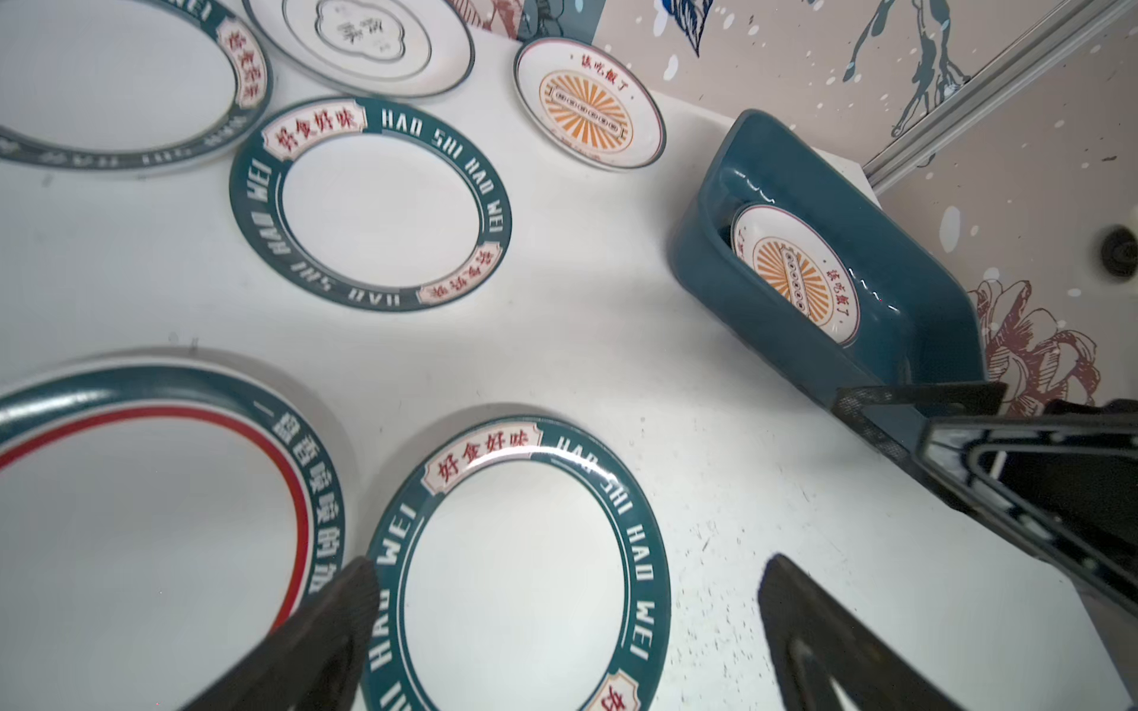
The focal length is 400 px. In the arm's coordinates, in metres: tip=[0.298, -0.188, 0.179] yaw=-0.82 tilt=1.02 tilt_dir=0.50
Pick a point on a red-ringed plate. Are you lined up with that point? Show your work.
Red-ringed plate: at (123, 523)
Where the gripper would land if lowered vertically: (456, 581)
Gap right in the image ≈ -0.154 m
Gap up in the image ≈ 0.022 m
Image right, in the arm's axes = (cos(yaw), sin(yaw)) = (cos(-0.82), sin(-0.82)) = (0.682, -0.731)
Image up, in the arm's axes = (-sin(yaw), cos(yaw)) = (0.731, 0.682)
Move = gap right × image right + gap up × image up = -0.154 × (0.682, -0.731) + 0.022 × (0.731, 0.682) = (-0.089, 0.128) m
Target = tip + move = (0.298, -0.188) + (-0.089, 0.128) = (0.209, -0.060) m
Distance to move = √((-0.089)² + 0.128²) = 0.156 m
Lined up (within 0.02 m)? 0.156 ≥ 0.02, so no
